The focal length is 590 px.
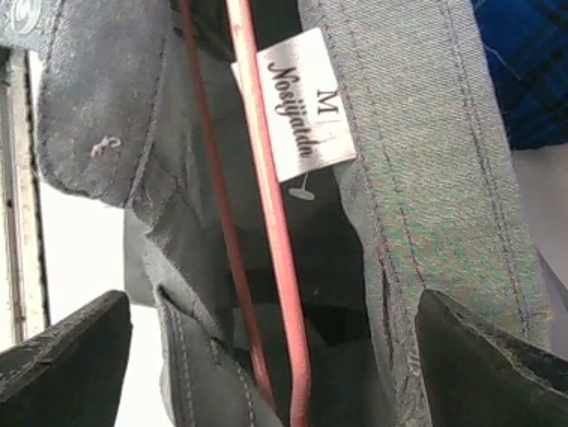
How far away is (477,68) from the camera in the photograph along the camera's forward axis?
12.9 cm

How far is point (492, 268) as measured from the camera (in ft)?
0.43

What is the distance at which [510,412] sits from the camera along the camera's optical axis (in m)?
0.09

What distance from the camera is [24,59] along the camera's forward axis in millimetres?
403

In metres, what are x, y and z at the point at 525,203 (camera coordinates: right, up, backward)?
(0.164, 0.006, -0.399)

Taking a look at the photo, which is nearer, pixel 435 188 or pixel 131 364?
pixel 435 188

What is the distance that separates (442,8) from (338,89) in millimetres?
28

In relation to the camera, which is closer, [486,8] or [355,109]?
[355,109]

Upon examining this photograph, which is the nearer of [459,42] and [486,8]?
[459,42]

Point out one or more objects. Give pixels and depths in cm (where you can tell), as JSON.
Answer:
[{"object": "pink hanger", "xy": [263, 191]}, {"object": "grey collar", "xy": [403, 118], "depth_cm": 13.3}]

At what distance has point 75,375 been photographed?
0.11m

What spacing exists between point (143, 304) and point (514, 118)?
28.0 cm

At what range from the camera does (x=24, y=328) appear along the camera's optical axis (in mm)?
344

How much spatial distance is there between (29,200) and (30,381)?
0.31 metres

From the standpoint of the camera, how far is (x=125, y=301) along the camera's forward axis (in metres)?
0.14

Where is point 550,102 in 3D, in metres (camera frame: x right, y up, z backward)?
(0.185, 0.077, -0.410)

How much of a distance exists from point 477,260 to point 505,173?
0.02m

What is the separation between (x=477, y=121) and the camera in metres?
0.13
